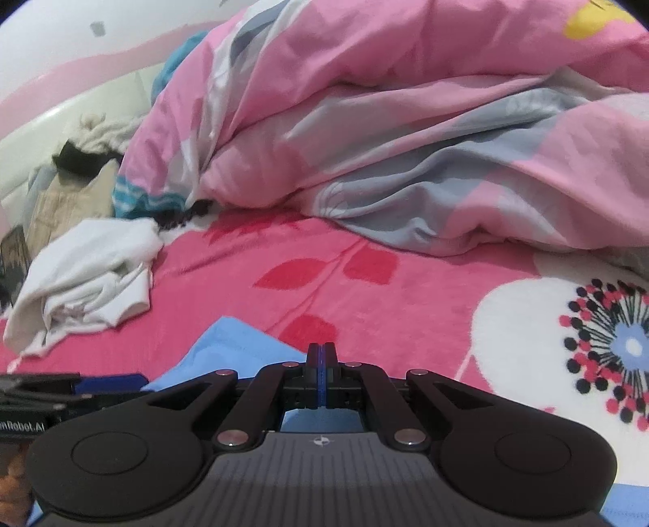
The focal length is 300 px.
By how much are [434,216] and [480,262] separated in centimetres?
5.1

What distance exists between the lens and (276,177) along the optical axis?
0.298m

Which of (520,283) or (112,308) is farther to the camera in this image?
(112,308)

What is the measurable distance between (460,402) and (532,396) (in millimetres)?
97

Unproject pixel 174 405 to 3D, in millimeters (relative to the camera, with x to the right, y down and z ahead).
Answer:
(-40, 35, 71)

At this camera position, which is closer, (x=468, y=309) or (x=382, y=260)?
(x=468, y=309)

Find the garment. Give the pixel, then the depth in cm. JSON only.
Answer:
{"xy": [231, 345], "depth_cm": 19.4}

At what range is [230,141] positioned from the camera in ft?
0.937

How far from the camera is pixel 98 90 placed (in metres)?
0.683

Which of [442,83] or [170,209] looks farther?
[170,209]

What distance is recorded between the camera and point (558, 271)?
183 mm

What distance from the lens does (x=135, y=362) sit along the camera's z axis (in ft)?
0.665

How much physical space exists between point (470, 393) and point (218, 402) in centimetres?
6.9

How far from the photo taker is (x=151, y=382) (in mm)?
178

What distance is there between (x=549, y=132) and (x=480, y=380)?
0.569ft

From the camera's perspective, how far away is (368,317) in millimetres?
205

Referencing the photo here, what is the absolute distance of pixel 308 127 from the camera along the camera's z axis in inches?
9.76

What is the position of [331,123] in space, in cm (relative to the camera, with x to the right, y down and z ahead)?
(0.8, -13.5, 23.9)
